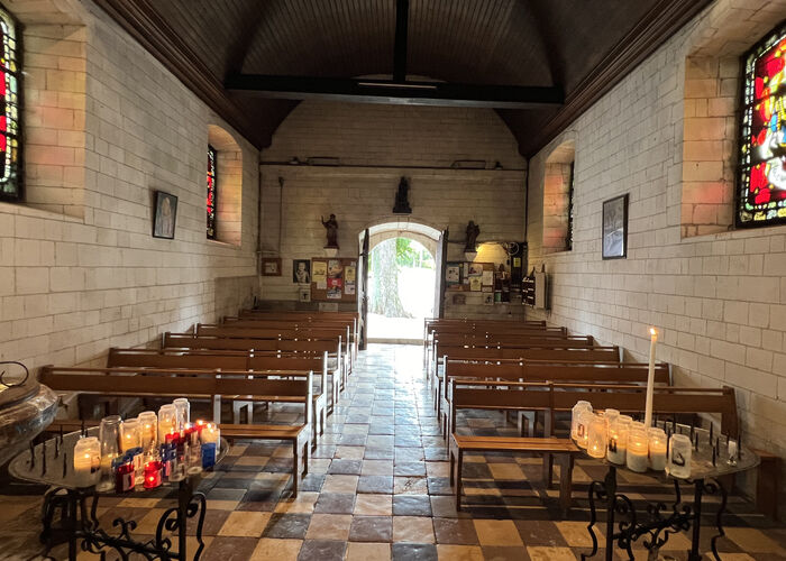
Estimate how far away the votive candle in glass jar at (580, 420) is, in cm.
237.7
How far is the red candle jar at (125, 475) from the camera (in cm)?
185.2
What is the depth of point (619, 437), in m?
2.059
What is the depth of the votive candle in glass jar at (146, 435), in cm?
218.8
